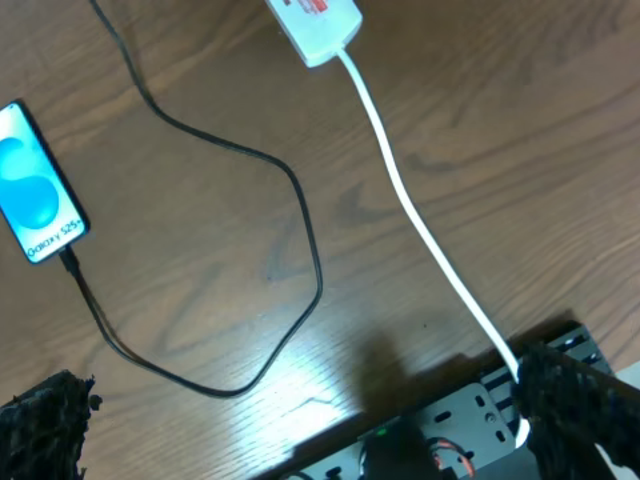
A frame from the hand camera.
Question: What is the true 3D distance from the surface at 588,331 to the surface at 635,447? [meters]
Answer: About 0.387 meters

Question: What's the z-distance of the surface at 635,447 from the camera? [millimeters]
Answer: About 67 millimeters

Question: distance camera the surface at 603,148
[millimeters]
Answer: About 412 millimeters

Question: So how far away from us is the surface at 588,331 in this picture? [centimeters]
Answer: About 40.1 centimeters

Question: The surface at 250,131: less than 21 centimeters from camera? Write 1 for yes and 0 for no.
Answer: 0

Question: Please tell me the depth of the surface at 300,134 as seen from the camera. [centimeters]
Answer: About 41.8 centimeters

